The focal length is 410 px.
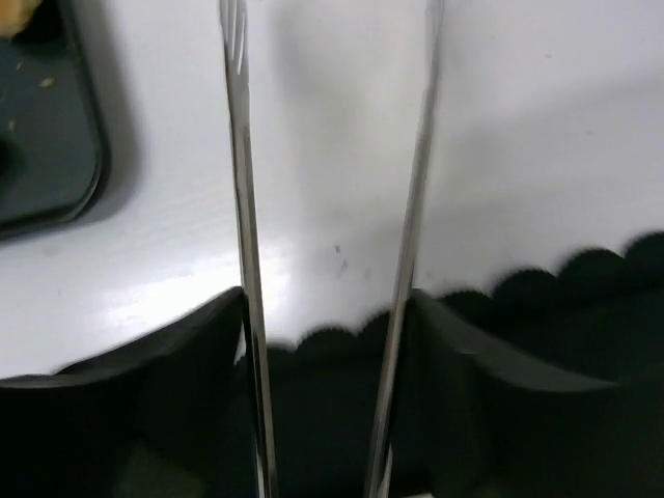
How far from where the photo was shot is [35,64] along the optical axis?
0.231 m

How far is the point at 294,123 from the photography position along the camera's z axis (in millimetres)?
227

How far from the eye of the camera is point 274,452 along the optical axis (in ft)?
0.727

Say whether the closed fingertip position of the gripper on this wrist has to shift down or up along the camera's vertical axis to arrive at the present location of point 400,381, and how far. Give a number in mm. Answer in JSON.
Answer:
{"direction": "down", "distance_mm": 54}

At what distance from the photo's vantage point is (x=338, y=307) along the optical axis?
22.9cm

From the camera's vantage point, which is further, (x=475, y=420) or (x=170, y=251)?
(x=170, y=251)

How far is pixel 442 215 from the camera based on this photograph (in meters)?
0.226

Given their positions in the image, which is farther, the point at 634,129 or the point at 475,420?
the point at 634,129

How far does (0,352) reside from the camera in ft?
0.776

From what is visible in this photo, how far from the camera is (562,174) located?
223 mm

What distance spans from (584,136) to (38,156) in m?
0.309

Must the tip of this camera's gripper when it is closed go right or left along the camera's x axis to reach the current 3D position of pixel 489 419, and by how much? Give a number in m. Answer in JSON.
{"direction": "right", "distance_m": 0.031}

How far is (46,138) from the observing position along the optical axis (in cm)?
23.2

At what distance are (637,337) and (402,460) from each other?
0.141 metres

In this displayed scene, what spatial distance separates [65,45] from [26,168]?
7.4cm

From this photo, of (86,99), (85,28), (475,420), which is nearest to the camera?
(475,420)

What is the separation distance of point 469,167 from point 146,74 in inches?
7.46

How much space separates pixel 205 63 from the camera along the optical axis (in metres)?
0.228

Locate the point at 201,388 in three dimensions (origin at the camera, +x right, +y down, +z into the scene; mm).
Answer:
(-37, 38, 108)

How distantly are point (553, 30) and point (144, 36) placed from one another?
0.229 m

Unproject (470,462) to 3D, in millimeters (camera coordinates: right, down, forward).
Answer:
(26, 43, 80)

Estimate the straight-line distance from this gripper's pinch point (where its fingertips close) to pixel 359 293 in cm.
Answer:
8.1

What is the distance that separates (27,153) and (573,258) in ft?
1.034

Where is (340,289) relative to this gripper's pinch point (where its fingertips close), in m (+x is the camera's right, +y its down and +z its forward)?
(0.006, 0.006, 0.080)

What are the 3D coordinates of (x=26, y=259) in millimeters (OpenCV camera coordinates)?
(-184, 8, 235)

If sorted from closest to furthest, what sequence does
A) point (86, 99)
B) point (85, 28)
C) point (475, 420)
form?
point (475, 420)
point (86, 99)
point (85, 28)
